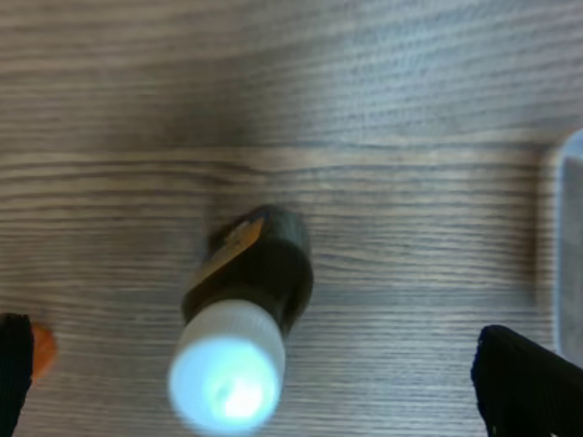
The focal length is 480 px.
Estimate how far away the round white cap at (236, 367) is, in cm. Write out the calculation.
Real size ~ 2.9 cm
Endpoints: (171, 367), (284, 367)
Size in the image = 284 - 171 = 113 px
Depth = focal length * real size / size in the image = 480 * 2.9 / 113 = 12.3 cm
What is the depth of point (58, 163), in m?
0.233
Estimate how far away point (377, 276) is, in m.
0.226
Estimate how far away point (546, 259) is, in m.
0.216
